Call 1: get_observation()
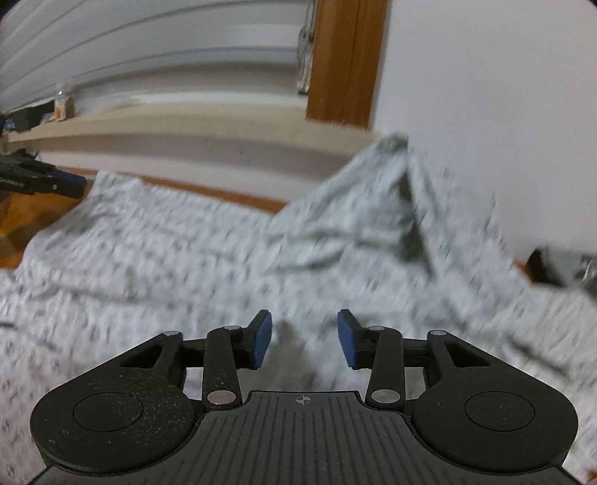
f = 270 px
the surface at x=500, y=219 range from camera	30.9 cm.
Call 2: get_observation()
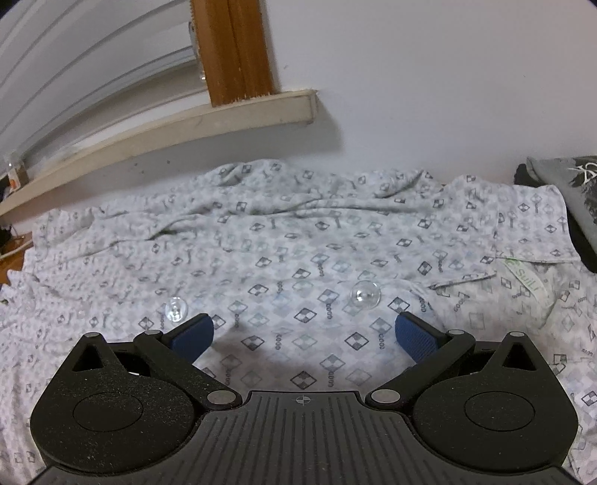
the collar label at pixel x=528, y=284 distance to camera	13.8 cm.
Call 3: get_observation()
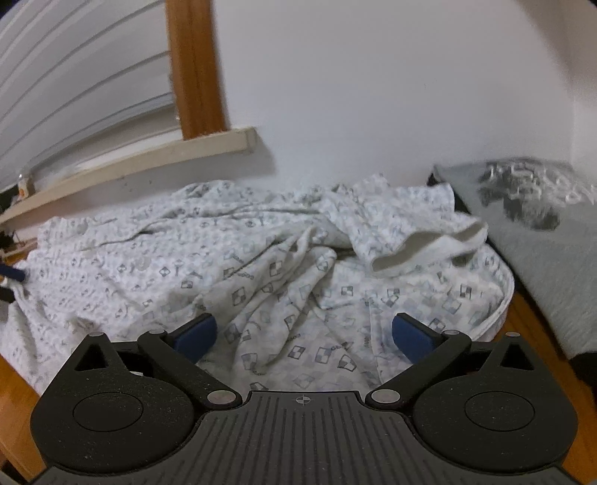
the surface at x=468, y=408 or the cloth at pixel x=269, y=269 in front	The surface at x=468, y=408.
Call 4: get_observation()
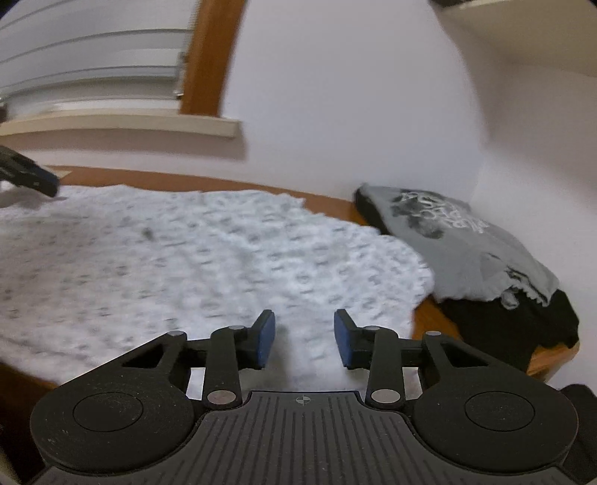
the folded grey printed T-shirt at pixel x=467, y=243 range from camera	34.8 cm.
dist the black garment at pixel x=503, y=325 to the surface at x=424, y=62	48.7 cm.
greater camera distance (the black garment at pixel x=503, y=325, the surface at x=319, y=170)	The surface at x=319, y=170.
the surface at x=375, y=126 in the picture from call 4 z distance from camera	48.0 cm.
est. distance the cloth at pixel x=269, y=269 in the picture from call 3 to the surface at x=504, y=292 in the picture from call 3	17.3 cm.
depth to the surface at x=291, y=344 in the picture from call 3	15.4 cm.
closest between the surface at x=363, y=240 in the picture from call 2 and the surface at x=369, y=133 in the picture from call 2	The surface at x=363, y=240 in the picture from call 2.
